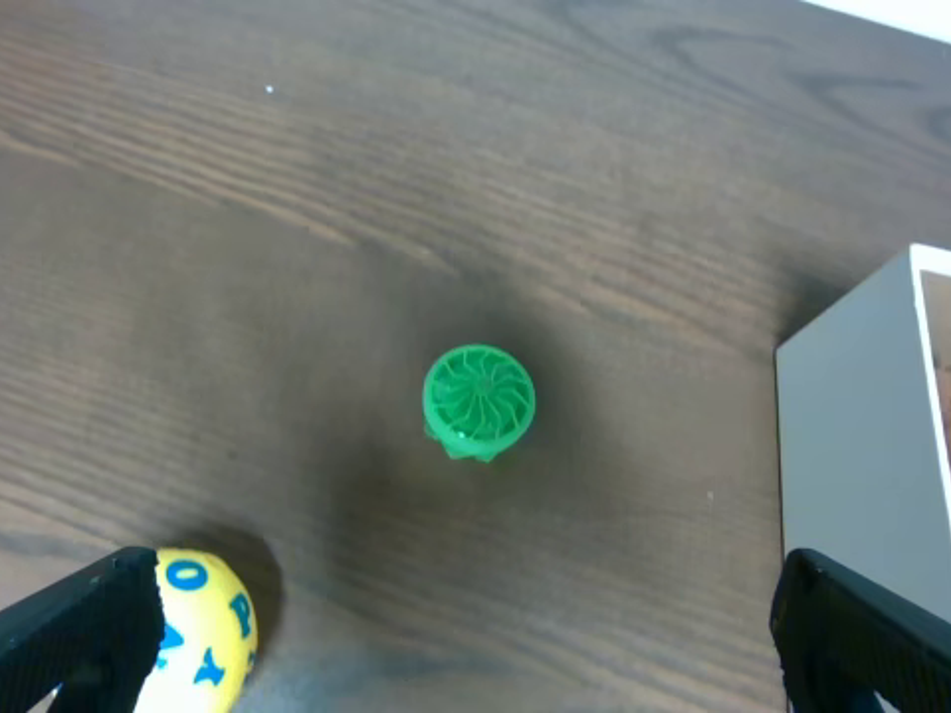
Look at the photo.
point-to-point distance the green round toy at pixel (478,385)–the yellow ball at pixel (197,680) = 159mm
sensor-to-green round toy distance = 296mm
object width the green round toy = 51mm
